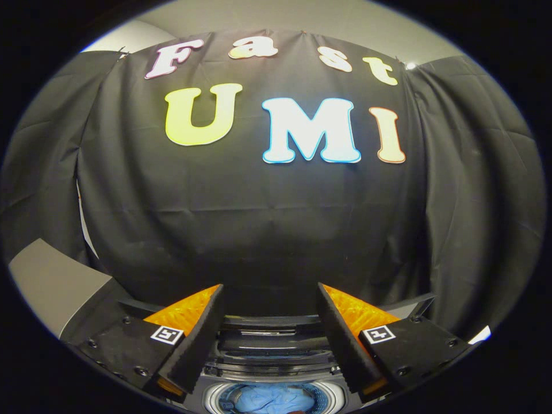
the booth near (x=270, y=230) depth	72 cm.
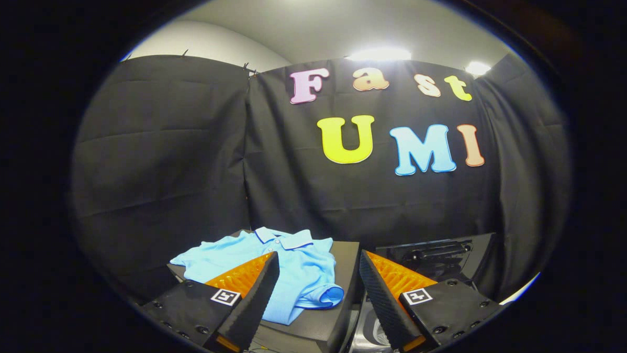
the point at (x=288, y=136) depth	103 cm.
